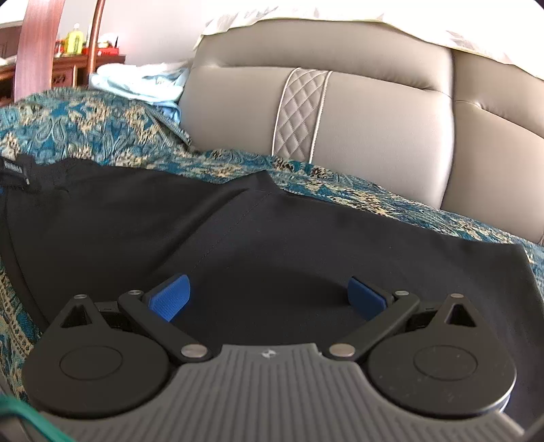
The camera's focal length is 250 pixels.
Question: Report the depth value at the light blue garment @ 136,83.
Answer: 21.2 inches.

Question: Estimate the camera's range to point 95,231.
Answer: 7.1 inches.

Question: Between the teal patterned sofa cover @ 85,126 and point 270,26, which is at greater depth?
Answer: Point 270,26.

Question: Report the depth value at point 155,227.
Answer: 7.6 inches.

